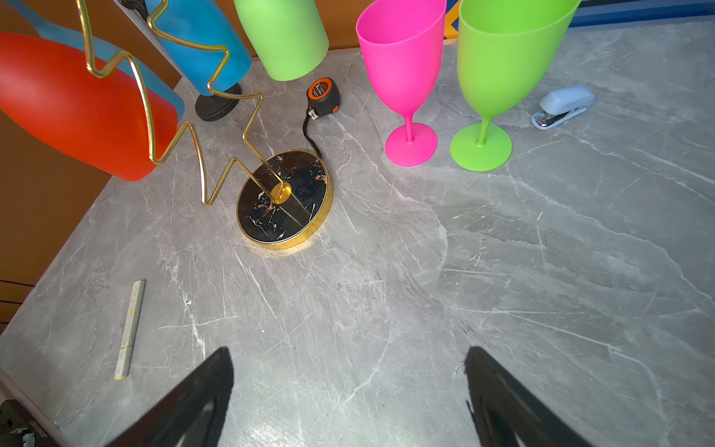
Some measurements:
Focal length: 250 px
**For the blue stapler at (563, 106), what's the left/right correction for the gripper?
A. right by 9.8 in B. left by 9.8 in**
A.

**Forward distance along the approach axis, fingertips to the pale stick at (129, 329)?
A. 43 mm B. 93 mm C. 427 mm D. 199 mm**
D.

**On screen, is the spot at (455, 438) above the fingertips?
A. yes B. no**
B.

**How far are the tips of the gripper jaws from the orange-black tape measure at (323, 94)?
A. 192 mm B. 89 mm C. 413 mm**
C.

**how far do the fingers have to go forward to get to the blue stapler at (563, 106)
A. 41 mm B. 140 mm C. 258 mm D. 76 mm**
C.

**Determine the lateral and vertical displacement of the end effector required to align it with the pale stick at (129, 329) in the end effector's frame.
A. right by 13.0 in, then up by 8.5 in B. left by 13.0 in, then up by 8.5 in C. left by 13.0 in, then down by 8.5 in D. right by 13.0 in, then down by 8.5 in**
C.

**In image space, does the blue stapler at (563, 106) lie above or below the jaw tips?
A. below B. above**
B.

